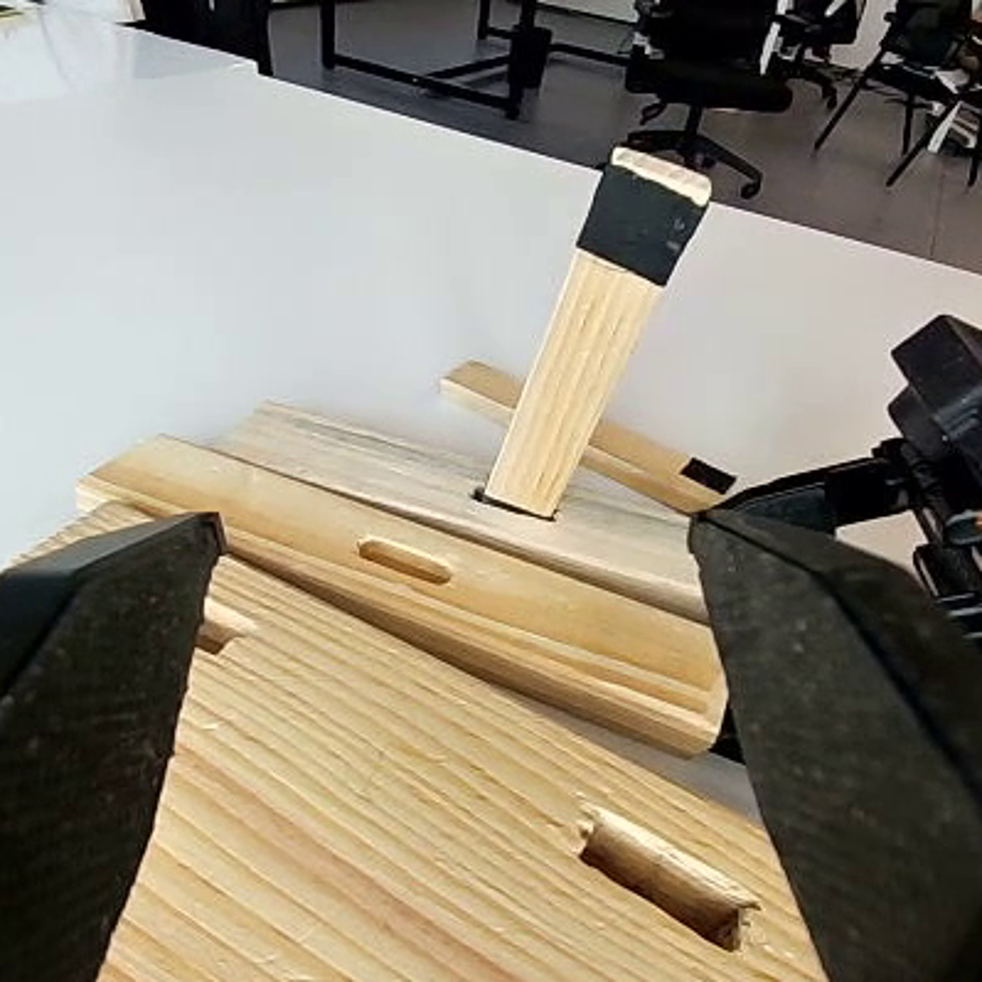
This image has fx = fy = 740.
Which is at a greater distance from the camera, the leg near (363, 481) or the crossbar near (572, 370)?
The leg

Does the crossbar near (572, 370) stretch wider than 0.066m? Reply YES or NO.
NO

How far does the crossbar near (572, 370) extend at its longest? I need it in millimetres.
120mm

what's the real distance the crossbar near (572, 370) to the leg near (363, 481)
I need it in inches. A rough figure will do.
3in

